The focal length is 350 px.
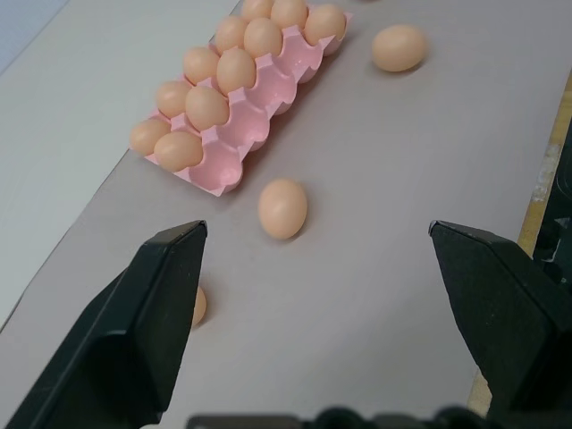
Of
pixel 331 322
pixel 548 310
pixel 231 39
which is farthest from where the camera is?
pixel 231 39

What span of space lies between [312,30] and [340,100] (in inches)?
2.88

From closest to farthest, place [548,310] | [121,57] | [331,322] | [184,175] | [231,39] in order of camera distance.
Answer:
[548,310]
[331,322]
[184,175]
[231,39]
[121,57]

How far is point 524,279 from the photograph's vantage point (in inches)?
2.63

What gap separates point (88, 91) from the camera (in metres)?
0.471

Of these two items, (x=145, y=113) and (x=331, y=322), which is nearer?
(x=331, y=322)

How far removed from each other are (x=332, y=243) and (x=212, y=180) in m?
0.124

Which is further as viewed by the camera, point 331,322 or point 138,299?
point 331,322

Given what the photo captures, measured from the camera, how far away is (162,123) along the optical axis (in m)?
0.340

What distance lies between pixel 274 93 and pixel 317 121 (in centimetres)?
5.0

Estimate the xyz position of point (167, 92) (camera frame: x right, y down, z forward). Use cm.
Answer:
(-11.6, -12.1, 34.1)

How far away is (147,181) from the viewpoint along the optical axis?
14.16 inches

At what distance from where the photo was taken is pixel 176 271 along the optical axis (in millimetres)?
76

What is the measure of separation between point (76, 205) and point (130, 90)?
16.3cm

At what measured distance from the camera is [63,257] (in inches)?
13.81

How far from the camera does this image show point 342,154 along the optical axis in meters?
0.300

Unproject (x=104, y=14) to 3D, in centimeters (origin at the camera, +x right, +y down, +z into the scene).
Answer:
(-29.2, -32.4, 55.4)

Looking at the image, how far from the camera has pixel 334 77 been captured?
0.343m

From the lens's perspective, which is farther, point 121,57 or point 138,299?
point 121,57

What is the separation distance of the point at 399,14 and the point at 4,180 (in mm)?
508

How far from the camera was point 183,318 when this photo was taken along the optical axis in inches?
3.19

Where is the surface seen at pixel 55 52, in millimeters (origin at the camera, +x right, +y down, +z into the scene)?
(-367, -262, 551)

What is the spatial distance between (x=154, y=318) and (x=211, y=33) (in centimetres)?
45.7
